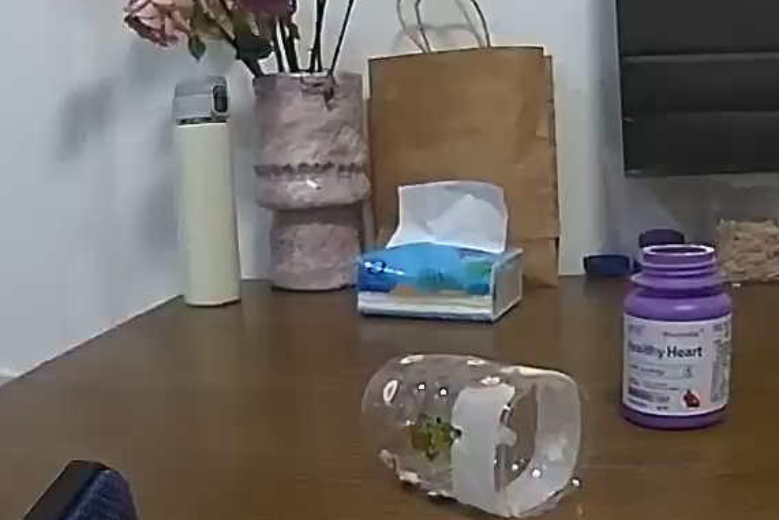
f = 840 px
1. If the tissue box seen at x=405, y=276 were picked up and set down at the purple bottle, which way would it have moved across the image: left or right?
right
2. Suppose the fingers open to 10 cm. Is the purple bottle narrow enough to slip between them? Return a boolean.
true
3. relative to the camera, is the purple bottle farther or closer than the tissue box seen at x=405, y=276?
closer
